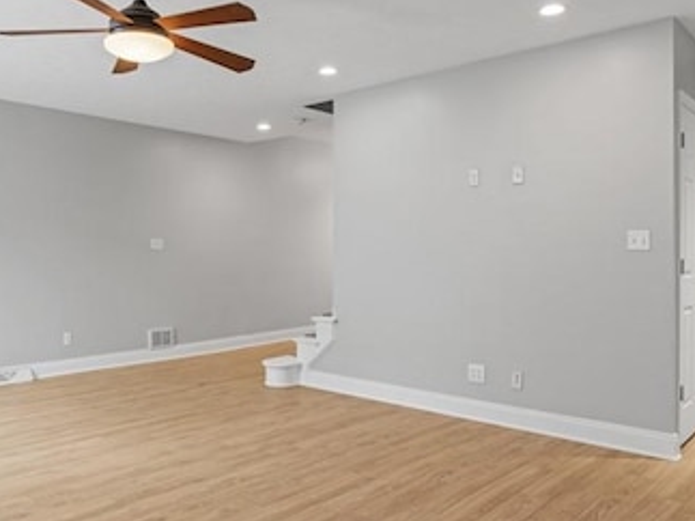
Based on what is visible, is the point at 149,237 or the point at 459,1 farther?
the point at 149,237

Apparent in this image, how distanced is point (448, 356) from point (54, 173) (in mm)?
4279

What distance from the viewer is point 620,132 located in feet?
13.4

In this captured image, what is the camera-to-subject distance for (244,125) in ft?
22.3

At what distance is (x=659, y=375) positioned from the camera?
3.97 m

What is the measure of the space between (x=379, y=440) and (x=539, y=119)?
252cm

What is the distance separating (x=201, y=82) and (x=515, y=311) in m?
3.16

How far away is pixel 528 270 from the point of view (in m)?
4.47

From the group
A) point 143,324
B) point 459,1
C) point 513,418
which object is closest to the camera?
point 459,1

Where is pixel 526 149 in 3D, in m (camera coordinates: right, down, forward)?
(1.26, -0.81, 4.48)

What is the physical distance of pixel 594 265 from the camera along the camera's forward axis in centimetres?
421

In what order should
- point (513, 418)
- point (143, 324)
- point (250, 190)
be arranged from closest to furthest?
point (513, 418) → point (143, 324) → point (250, 190)

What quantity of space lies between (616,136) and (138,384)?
14.8ft

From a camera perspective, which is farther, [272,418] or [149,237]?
[149,237]

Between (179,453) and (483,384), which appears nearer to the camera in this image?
(179,453)

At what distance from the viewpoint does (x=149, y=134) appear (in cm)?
668

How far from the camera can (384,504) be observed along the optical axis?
3036 mm

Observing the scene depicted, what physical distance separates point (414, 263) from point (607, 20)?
2.18m

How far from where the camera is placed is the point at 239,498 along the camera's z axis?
3023 mm

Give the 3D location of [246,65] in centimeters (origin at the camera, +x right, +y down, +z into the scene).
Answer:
(-58, -109, 323)

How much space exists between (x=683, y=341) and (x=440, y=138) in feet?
7.21

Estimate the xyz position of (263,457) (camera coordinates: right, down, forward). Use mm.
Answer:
(-541, 1215, 3643)

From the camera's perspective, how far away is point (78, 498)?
293 centimetres
